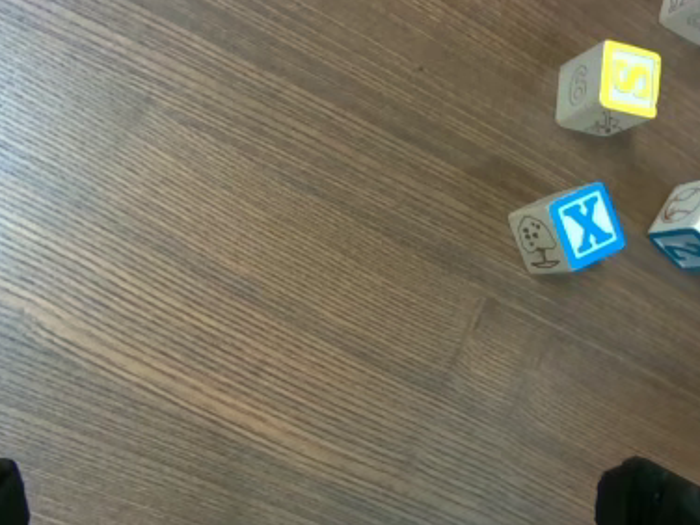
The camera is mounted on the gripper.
Q1. Can you estimate how wide the blue-edged cube at [568, 229] actually is?
A: 18 cm
B: 9 cm
C: 4 cm
D: 37 cm
A1. C: 4 cm

Q2. Depth to the blue-edged cube at [568, 229], please.
A: 25 cm
B: 14 cm
A2. A: 25 cm

